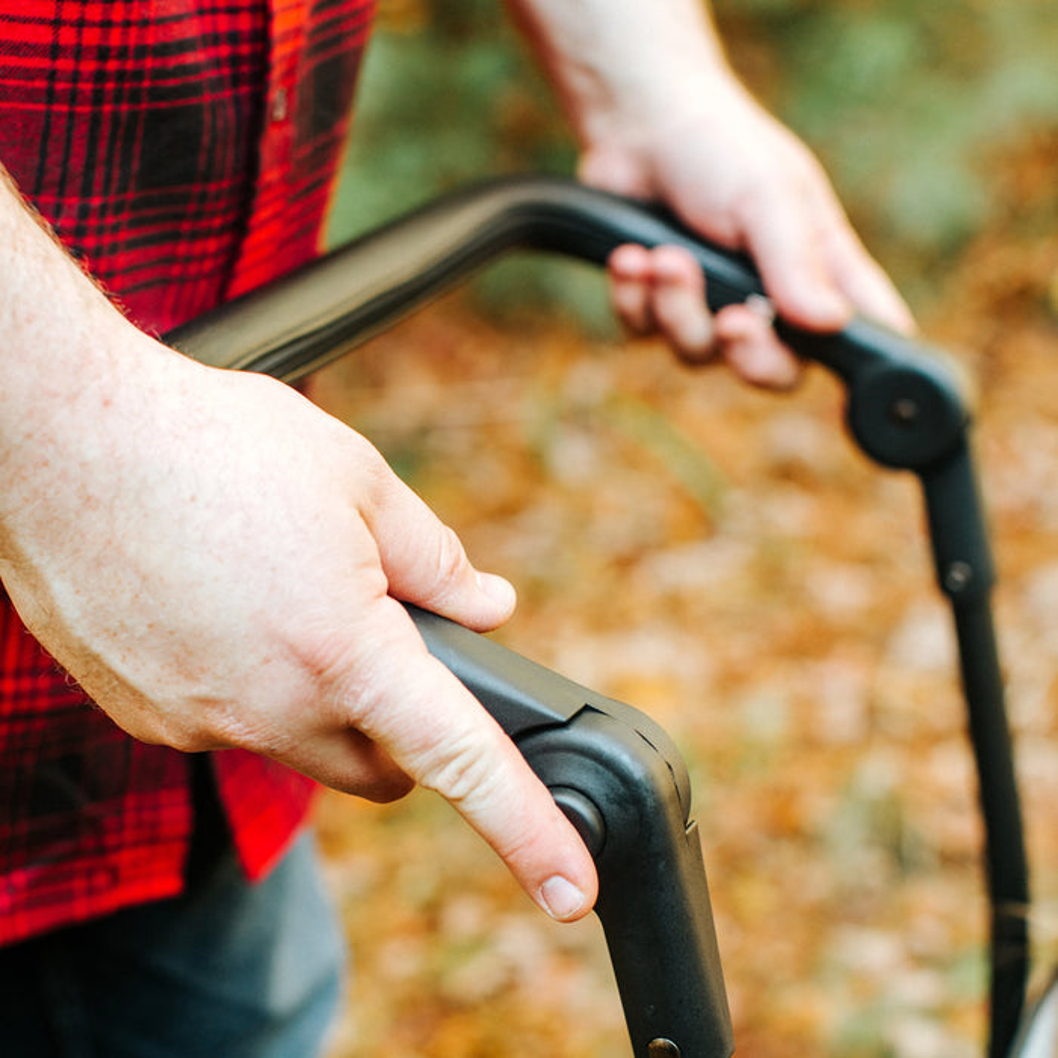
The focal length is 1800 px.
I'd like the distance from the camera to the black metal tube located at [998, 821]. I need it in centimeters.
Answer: The depth is 76.5 cm.
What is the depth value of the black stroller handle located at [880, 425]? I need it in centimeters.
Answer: It's about 71.9 cm away.
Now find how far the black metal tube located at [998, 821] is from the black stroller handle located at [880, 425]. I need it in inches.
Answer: My estimate is 7.2 in.
